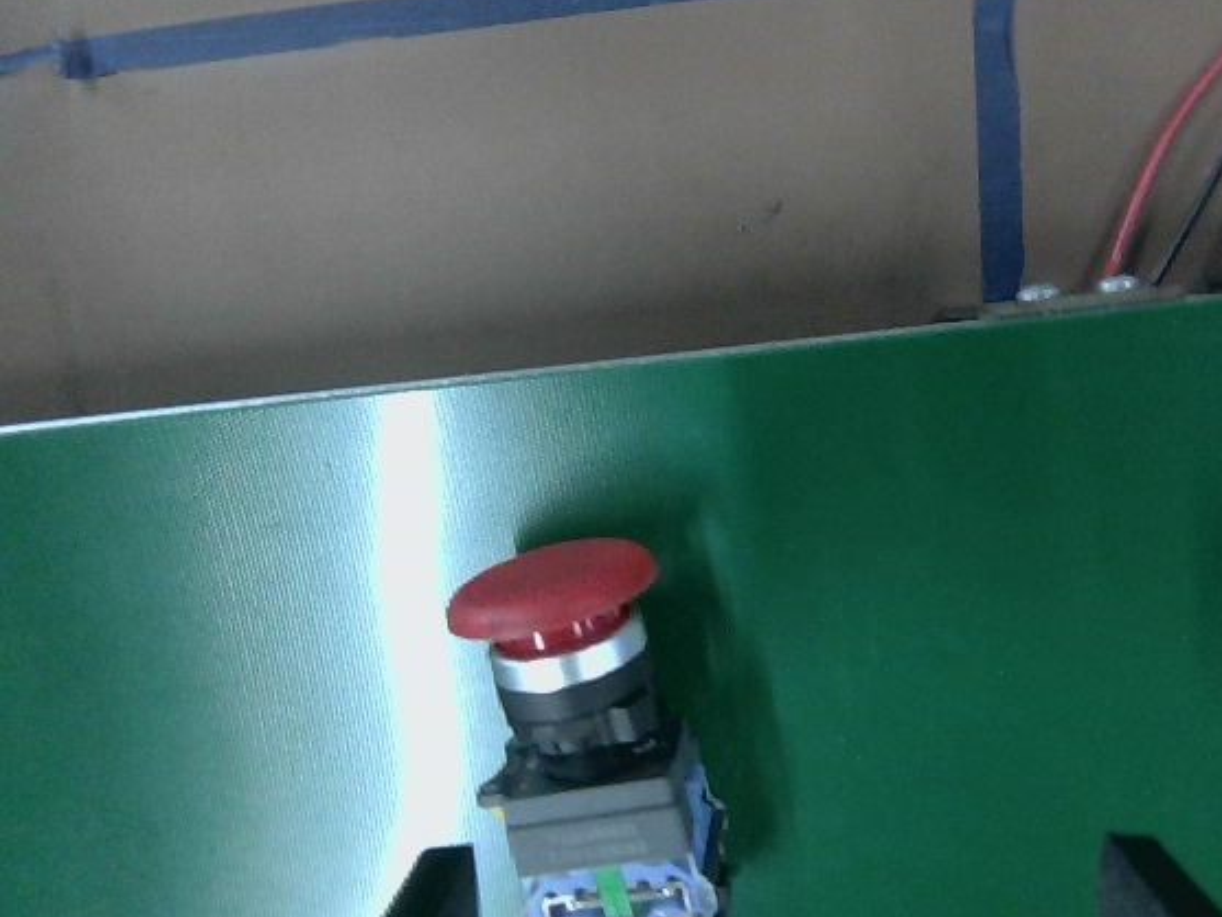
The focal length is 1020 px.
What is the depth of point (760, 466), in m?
0.20
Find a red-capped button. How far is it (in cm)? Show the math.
Position in the image: (553, 599)
Opposite edges: (451, 625), (657, 573)
Apparent size = sqrt((657 - 451)^2 + (625 - 573)^2) = 212 px
Real size ≈ 3.7 cm
Depth = focal length * real size / apparent size = 1020 * 3.7 / 212 = 17.8 cm
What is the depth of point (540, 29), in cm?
25.5
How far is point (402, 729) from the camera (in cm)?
21.4
